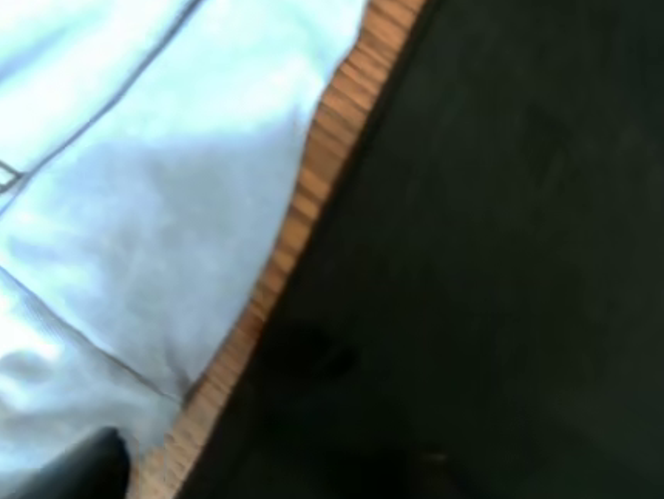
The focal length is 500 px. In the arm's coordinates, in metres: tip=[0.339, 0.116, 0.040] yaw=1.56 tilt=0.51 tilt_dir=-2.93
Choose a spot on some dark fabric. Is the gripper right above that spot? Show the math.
Dark fabric: at (521, 291)
Going straight down, the gripper lands at: (280, 404)
Error right in the picture ≈ 0.065 m
Error up in the picture ≈ 0.032 m
Picture right, in the arm's axes = (cos(yaw), sin(yaw)) = (cos(1.56), sin(1.56)) = (0.011, 1.000)
Picture up, in the arm's axes = (-sin(yaw), cos(yaw)) = (-1.000, 0.011)
Move = error right × picture right + error up × picture up = 0.065 × (0.011, 1.000) + 0.032 × (-1.000, 0.011) = (-0.031, 0.065) m
Target = tip + move = (0.339, 0.116) + (-0.031, 0.065) = (0.308, 0.181) m
Distance to move = √((-0.031)² + 0.065²) = 0.072 m
Lined up (within 0.02 m)? 0.072 ≥ 0.02, so no
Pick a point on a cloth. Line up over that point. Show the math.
Cloth: at (3, 325)
Going straight down, the gripper lands at: (280, 404)
Error right in the picture ≈ -0.075 m
Error up in the picture ≈ 0.021 m
Picture right, in the arm's axes = (cos(yaw), sin(yaw)) = (cos(1.56), sin(1.56)) = (0.011, 1.000)
Picture up, in the arm's axes = (-sin(yaw), cos(yaw)) = (-1.000, 0.011)
Move = error right × picture right + error up × picture up = -0.075 × (0.011, 1.000) + 0.021 × (-1.000, 0.011) = (-0.022, -0.075) m
Target = tip + move = (0.339, 0.116) + (-0.022, -0.075) = (0.317, 0.041) m
Distance to move = √((-0.022)² + (-0.075)²) = 0.078 m
Lined up to begin with (within 0.02 m)? 0.078 ≥ 0.02, so no
